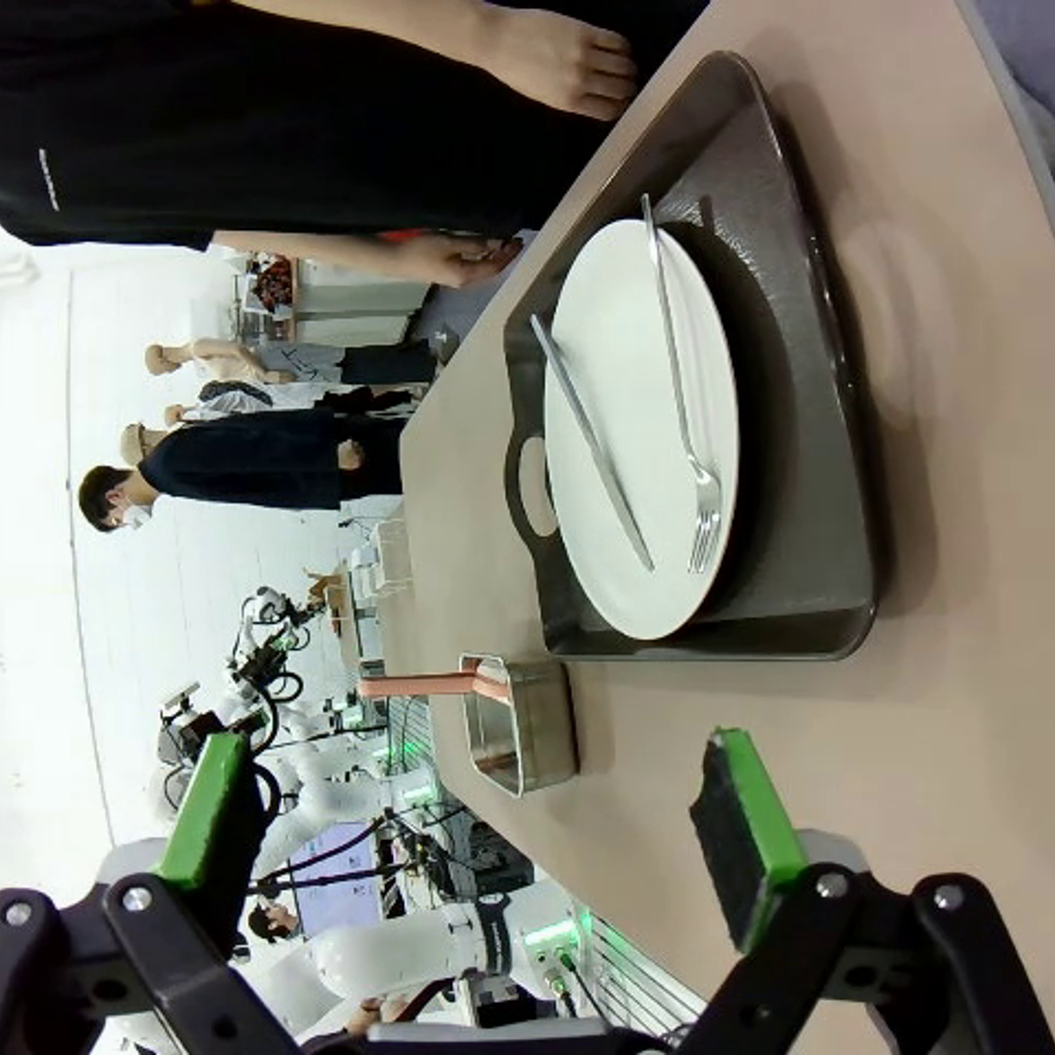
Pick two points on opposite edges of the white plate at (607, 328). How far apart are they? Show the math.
True size: about 25.3 cm
Edges: (641, 225), (641, 638)
Apparent size = 638 - 225 = 413 px
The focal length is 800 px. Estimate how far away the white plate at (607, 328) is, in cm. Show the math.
Distance from the camera = focal length * true size / apparent size = 800 * 25.3 / 413 = 49.0 cm
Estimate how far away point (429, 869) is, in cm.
230.3
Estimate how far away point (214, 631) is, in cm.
439.1
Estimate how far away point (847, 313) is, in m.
0.319
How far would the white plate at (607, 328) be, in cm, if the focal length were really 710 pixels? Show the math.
Distance from the camera = focal length * true size / apparent size = 710 * 25.3 / 413 = 43.5 cm
